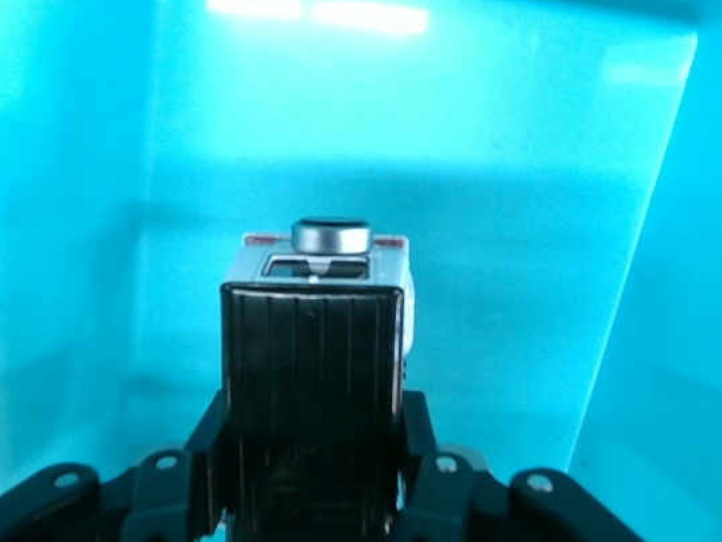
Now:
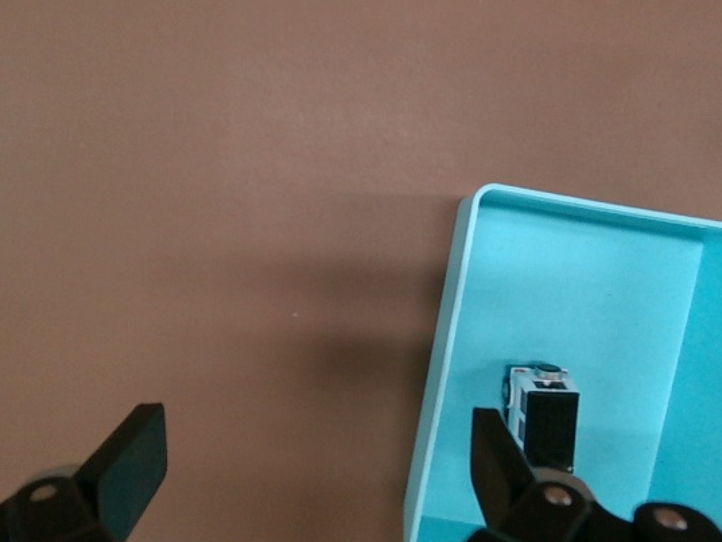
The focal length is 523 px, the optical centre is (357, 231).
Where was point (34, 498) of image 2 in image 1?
on the gripper
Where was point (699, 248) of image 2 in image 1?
[693, 49]
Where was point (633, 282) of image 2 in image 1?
[549, 122]
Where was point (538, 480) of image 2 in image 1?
on the gripper
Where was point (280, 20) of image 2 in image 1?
out of view
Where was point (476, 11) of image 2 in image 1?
out of view
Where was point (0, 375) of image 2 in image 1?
out of view
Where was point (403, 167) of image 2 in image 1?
out of view
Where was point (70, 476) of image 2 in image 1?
on the gripper
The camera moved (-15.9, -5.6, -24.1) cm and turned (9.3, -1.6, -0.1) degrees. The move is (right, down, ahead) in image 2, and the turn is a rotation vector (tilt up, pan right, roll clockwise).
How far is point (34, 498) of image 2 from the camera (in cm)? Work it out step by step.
Same point in image 1: it moves with the camera, so can't triangulate
Depth by eye: about 10.3 cm
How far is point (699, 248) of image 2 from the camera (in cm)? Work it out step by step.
Same point in image 1: (693, 49)
Lens distortion: small
With the camera's turn undone = (693, 49) rotated by (-9.3, 1.6, 0.1) degrees = (700, 138)
Disparity in y = 138 - 248 = -110 px
Pixels from centre = 138 - 231 = -93 px
Depth = (focal length * move down - pixels from centre * move ahead) / disparity = (523 * (-5.6) - (-93) * (-24.1)) / (-110) = (-2928.8 - 2241.3) / (-110) = -5170.1 / (-110) = 47.0 cm
